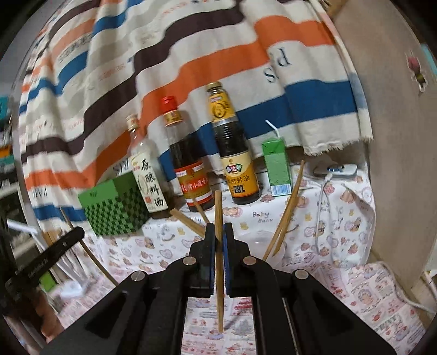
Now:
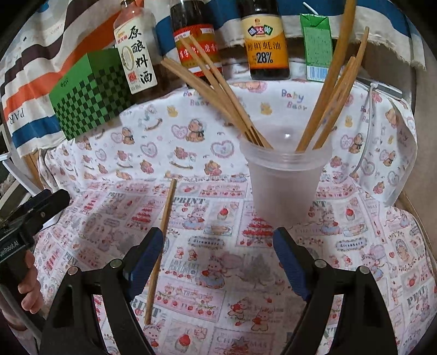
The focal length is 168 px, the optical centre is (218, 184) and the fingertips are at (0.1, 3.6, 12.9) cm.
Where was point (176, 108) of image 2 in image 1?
[184, 229]
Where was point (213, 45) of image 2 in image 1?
[203, 179]
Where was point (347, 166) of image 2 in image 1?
[315, 246]
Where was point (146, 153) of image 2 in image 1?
[164, 256]
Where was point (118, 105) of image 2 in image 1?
[140, 220]
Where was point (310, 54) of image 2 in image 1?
[271, 176]
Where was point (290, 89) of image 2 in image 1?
[258, 210]
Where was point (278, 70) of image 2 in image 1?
[250, 195]
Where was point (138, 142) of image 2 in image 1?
[157, 248]
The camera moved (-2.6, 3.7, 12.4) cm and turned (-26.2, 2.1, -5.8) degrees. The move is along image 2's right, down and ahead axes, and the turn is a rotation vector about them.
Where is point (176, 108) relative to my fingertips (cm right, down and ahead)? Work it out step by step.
Same point in image 1: (184, 229)
Lens distortion: too large to triangulate
Estimated depth ≈ 22.0 cm
Right of the camera ≈ -6.1 cm
Down from the camera ≈ -11.0 cm
Offset = (right, down, depth) - fingertips = (-6.1, -11.0, 22.0) - (0.1, 3.6, 12.9) = (-6.2, -14.6, 9.1) cm
Between the fingers? no
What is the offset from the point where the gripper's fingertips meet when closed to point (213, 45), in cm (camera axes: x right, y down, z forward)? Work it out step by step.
Same point in image 1: (203, 179)
Lens distortion: too large to triangulate
Estimated depth ≈ 18.4 cm
Right of the camera ≈ -0.8 cm
Down from the camera ≈ -20.4 cm
Offset = (right, down, depth) - fingertips = (-0.8, -20.4, 18.4) - (0.1, 3.6, 12.9) = (-0.9, -24.0, 5.5) cm
Between the fingers? no
